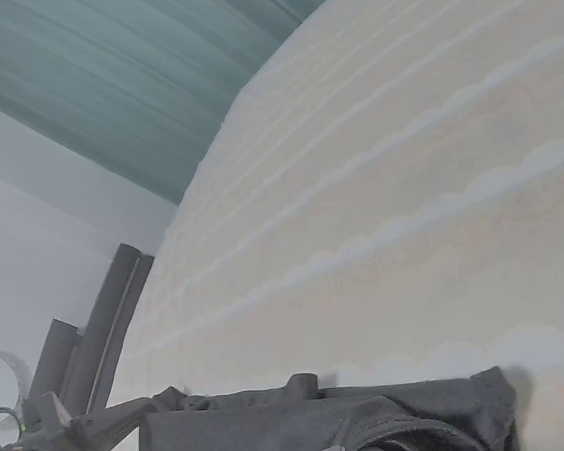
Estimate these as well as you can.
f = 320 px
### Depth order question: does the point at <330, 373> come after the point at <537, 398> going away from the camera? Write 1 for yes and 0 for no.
1

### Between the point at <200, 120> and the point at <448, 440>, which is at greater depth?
the point at <200, 120>

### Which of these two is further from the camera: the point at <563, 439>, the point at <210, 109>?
the point at <210, 109>

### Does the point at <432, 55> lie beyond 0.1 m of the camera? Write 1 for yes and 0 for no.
1

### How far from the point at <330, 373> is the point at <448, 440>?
0.078 m

